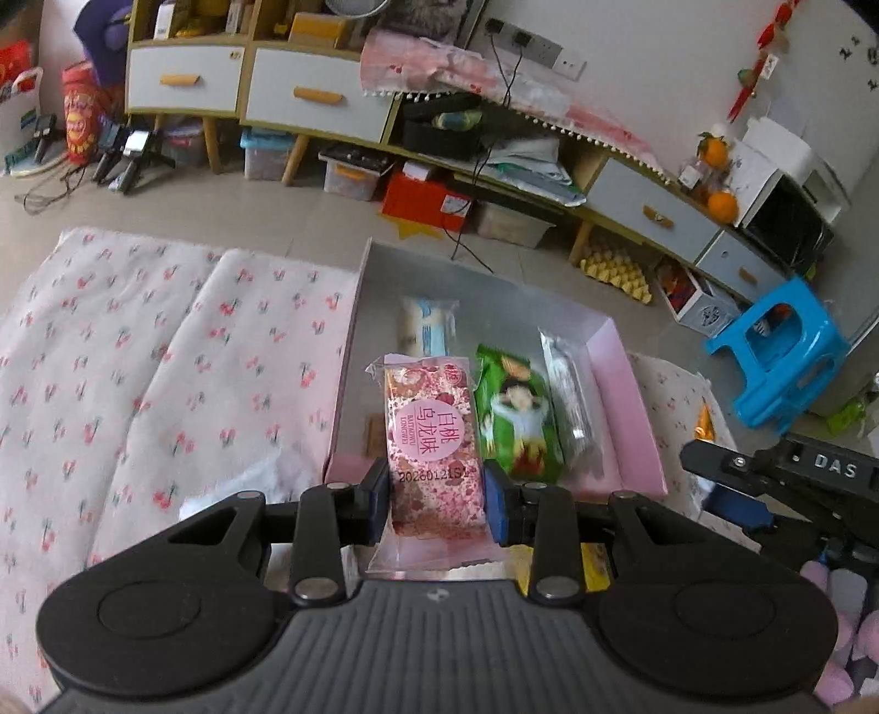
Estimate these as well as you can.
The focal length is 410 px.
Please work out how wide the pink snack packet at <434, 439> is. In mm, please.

32 mm

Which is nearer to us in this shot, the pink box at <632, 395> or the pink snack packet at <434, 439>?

the pink snack packet

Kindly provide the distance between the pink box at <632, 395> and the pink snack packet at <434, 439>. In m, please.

0.248 m

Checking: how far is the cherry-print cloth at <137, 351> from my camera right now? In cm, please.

23.1 cm

